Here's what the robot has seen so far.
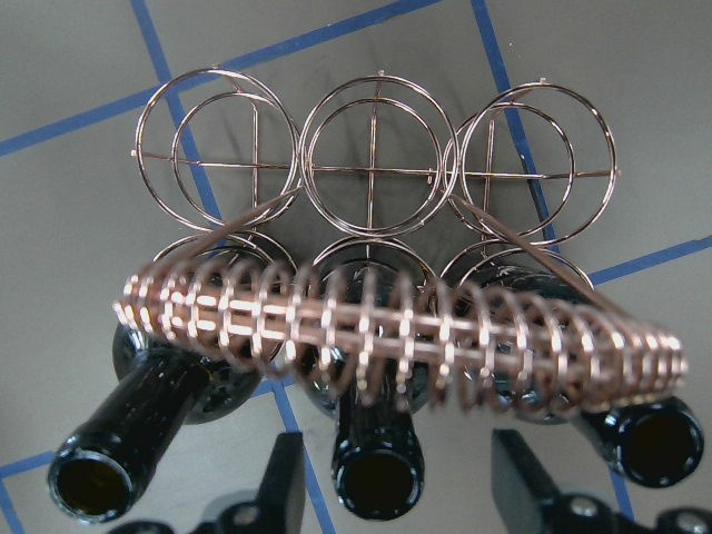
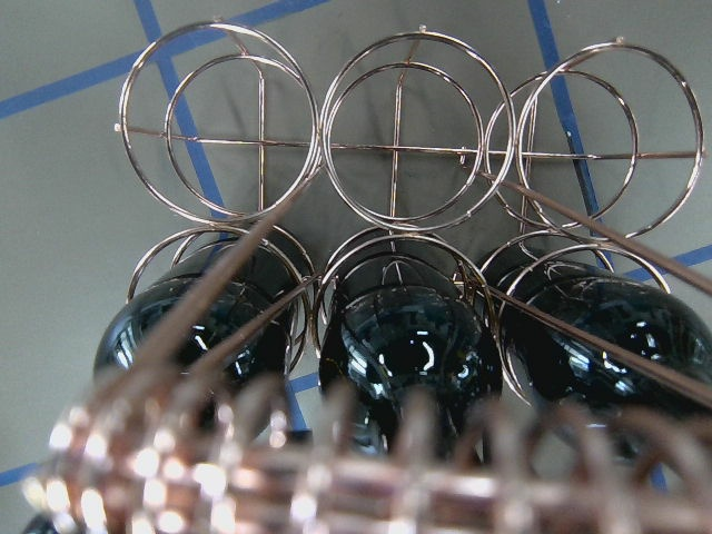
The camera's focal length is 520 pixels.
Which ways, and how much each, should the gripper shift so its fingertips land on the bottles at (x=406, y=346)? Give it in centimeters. 0.5 to the right, 2.7 up, 2.7 forward
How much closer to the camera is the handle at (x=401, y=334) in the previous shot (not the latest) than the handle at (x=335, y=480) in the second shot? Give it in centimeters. 3.9
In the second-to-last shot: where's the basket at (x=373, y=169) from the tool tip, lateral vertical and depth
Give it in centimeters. 0.1 to the left, 10.5 up, 24.0 forward
